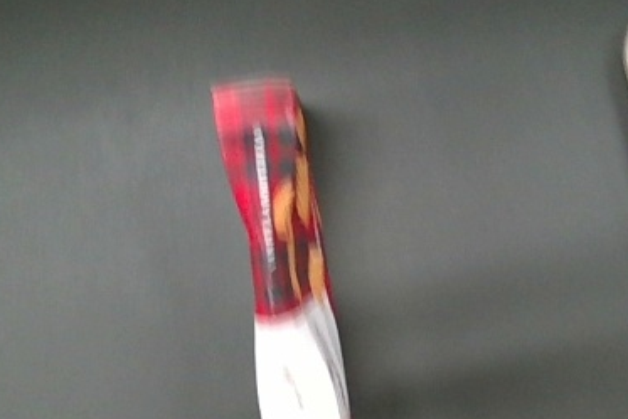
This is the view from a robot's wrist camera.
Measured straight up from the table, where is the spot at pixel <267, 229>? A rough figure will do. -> 10cm
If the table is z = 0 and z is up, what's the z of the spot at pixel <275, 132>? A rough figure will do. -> 10cm
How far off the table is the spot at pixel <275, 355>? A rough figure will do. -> 10cm
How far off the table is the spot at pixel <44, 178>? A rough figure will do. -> 0cm
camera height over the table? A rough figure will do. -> 43cm
